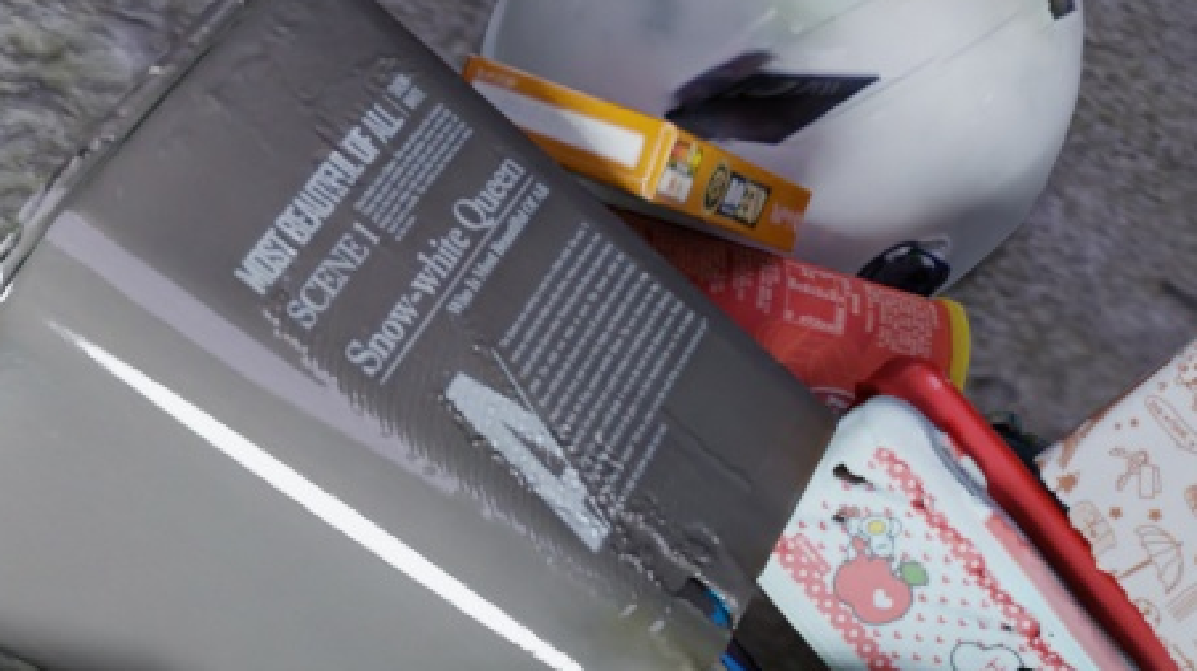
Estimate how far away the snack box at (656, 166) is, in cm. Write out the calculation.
Endpoints: (461, 72), (798, 237)
Actual size ~ 12.6 cm
Size in pixels = sqrt((798 - 461)**2 + (237 - 72)**2) = 375 px
Focal length ~ 2440 px
Depth = focal length * actual size / size in pixels = 2440 * 12.6 / 375 = 82.0 cm
